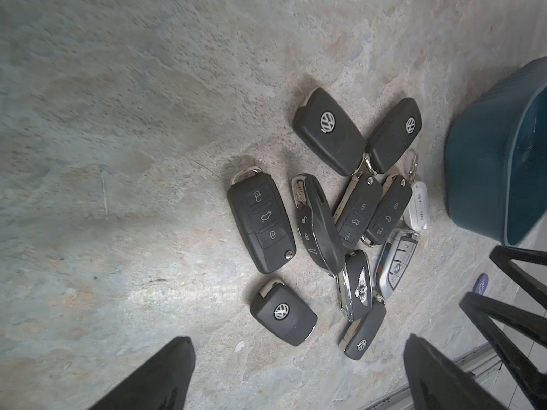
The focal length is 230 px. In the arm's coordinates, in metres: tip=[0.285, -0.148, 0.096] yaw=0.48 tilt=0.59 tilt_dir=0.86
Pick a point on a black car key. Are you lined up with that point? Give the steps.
Black car key: at (252, 194)
Spot straight below the gripper: (236, 263)
Gap right in the picture ≈ 0.009 m
Gap up in the picture ≈ 0.048 m
Picture right, in the arm's axes = (cos(yaw), sin(yaw)) = (cos(0.48), sin(0.48)) = (0.887, 0.462)
Picture up, in the arm's axes = (-sin(yaw), cos(yaw)) = (-0.462, 0.887)
Move = gap right × picture right + gap up × picture up = 0.009 × (0.887, 0.462) + 0.048 × (-0.462, 0.887) = (-0.014, 0.047) m
New position = tip + move = (0.285, -0.148) + (-0.014, 0.047) = (0.271, -0.101) m
Distance to move = √((-0.014)² + 0.047²) = 0.049 m
Lined up (within 0.02 m)? 0.049 ≥ 0.02, so no
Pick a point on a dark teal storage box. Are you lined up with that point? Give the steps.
Dark teal storage box: at (492, 204)
Spot straight below the gripper: (236, 263)
Gap right in the picture ≈ 0.245 m
Gap up in the picture ≈ 0.022 m
Picture right, in the arm's axes = (cos(yaw), sin(yaw)) = (cos(0.48), sin(0.48)) = (0.887, 0.462)
Picture up, in the arm's axes = (-sin(yaw), cos(yaw)) = (-0.462, 0.887)
Move = gap right × picture right + gap up × picture up = 0.245 × (0.887, 0.462) + 0.022 × (-0.462, 0.887) = (0.207, 0.133) m
New position = tip + move = (0.285, -0.148) + (0.207, 0.133) = (0.492, -0.015) m
Distance to move = √(0.207² + 0.133²) = 0.246 m
Lined up (within 0.02 m)? 0.246 ≥ 0.02, so no
